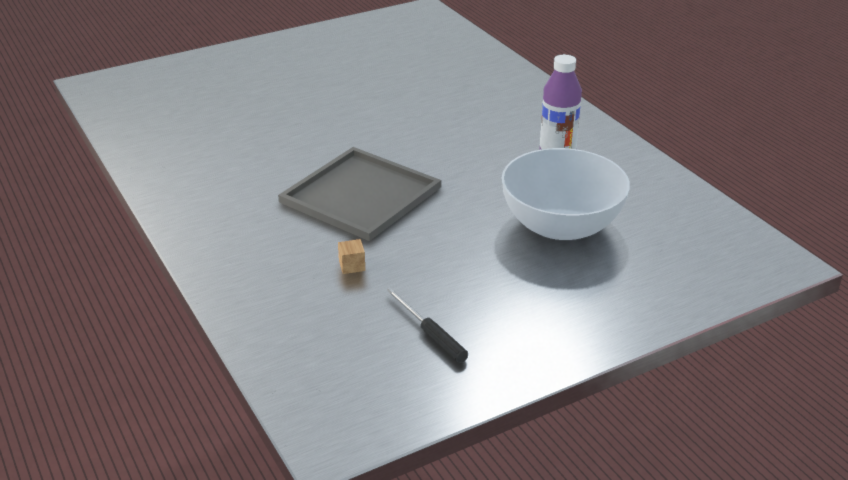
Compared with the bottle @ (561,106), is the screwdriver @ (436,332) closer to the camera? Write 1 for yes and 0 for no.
1
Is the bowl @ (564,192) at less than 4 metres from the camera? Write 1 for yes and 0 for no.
1
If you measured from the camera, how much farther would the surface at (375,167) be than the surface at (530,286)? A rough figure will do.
0.2 metres
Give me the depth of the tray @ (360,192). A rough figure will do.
1.5 metres
